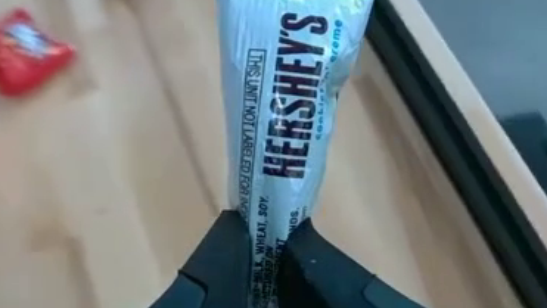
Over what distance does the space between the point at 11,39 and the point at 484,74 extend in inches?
43.75

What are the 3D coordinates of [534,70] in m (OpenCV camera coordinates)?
(0.611, -0.198, 1.189)

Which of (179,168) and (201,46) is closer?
(179,168)

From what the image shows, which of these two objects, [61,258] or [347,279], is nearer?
[347,279]

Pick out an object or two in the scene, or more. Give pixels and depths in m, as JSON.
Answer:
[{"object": "blue-and-white bar", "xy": [286, 90], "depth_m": 0.088}]

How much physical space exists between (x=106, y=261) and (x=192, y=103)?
11.9cm

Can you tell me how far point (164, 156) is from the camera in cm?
31.9

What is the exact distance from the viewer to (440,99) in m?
0.294

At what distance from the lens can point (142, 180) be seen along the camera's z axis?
315 millimetres

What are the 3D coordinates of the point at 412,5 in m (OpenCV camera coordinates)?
(0.091, -0.099, 0.329)

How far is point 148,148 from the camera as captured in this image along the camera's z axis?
322 mm

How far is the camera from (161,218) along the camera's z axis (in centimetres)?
30.6

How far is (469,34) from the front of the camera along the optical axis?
4.051 ft

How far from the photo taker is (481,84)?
119.0 centimetres

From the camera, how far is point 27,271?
0.998 ft

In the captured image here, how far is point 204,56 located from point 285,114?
0.859 feet

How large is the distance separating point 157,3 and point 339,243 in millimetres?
221

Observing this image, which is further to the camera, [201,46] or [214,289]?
[201,46]
